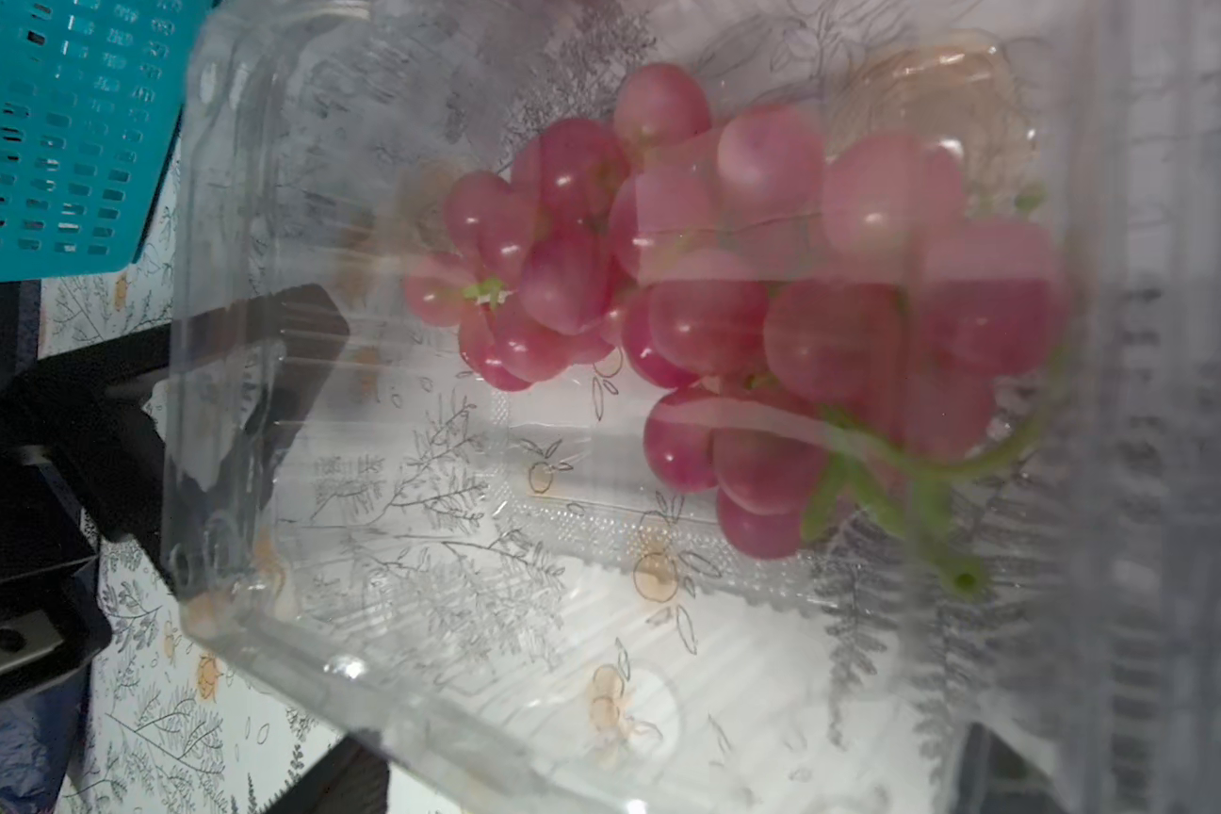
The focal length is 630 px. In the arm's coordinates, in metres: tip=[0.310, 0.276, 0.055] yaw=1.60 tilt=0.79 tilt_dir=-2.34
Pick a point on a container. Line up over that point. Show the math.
Container: pixel (701, 713)
Where the gripper would land: (784, 678)
Offset right in the picture ~ -0.020 m
Offset up in the picture ~ -0.011 m
Picture right, in the arm's axes = (cos(yaw), sin(yaw)) = (cos(1.60), sin(1.60)) = (-0.029, 1.000)
Picture up, in the arm's axes = (-sin(yaw), cos(yaw)) = (-1.000, -0.029)
Move = offset right * picture right + offset up * picture up = -0.020 * (-0.029, 1.000) + (-0.011) * (-1.000, -0.029) = (0.012, -0.020) m
Goal = tip + move = (0.310, 0.276) + (0.012, -0.020) = (0.322, 0.256) m
Distance to move = sqrt(0.012**2 + (-0.020)**2) = 0.023 m
Lined up already (within 0.02 m)? 0.023 >= 0.02, so no
